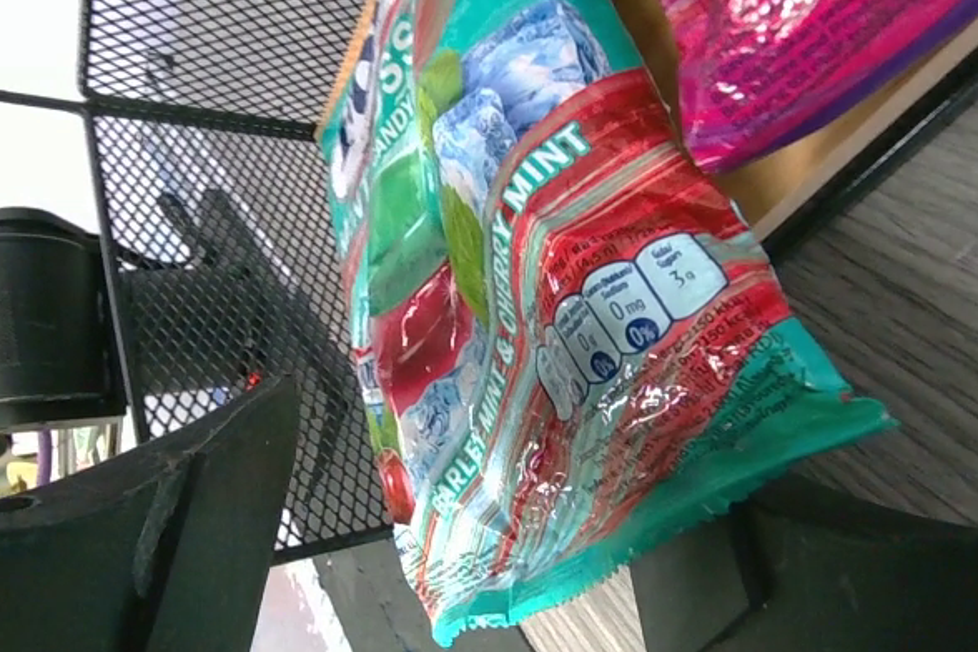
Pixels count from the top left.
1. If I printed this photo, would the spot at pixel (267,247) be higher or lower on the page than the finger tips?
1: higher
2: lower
1: higher
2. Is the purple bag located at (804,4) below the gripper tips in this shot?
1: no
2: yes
1: no
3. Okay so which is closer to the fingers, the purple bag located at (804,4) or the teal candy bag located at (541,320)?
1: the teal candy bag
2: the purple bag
1: the teal candy bag
